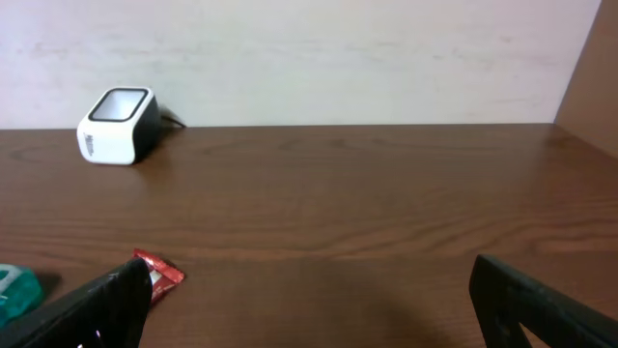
do i go right to grab the teal bottle at x=20, y=288? Reply YES or NO.
Answer: NO
Project the fingertip-to-teal bottle at x=20, y=288 vector onto the approach axis: how long is it, in centimetres? Round it. Say it as you would aloud.
Answer: twelve centimetres
